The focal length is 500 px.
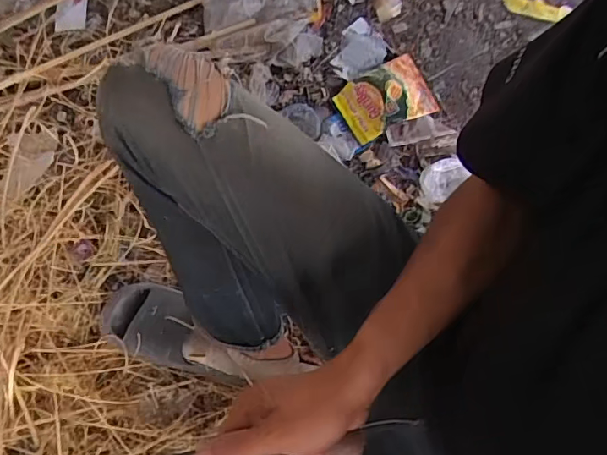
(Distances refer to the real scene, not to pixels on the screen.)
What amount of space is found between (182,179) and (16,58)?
830 mm

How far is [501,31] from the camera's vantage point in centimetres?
102.0

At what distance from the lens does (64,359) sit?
0.770 meters

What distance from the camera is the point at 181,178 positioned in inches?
17.79

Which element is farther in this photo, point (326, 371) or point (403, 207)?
point (403, 207)

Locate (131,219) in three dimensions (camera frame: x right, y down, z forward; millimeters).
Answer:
(-307, -14, 891)

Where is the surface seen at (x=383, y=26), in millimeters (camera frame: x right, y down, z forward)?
(166, -417, 1039)

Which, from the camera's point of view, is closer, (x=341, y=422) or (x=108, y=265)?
(x=341, y=422)

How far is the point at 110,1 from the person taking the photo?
1044mm

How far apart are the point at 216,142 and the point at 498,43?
79.7 centimetres

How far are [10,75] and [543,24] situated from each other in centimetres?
106.4

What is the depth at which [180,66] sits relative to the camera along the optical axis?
0.435m

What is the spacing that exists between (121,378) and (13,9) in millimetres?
825

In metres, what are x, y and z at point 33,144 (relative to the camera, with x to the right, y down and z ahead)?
(-0.507, -0.156, 0.939)

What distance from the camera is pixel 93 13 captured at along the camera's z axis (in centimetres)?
102.5

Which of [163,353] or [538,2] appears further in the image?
[538,2]

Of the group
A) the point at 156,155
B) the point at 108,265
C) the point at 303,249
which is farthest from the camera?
the point at 108,265

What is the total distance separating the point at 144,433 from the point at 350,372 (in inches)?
19.42

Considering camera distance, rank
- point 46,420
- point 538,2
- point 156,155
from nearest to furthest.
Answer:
point 156,155, point 46,420, point 538,2

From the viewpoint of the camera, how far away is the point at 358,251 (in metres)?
0.514

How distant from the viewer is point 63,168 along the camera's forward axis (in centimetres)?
90.5

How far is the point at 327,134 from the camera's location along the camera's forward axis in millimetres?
976

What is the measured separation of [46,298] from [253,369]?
35.9 centimetres
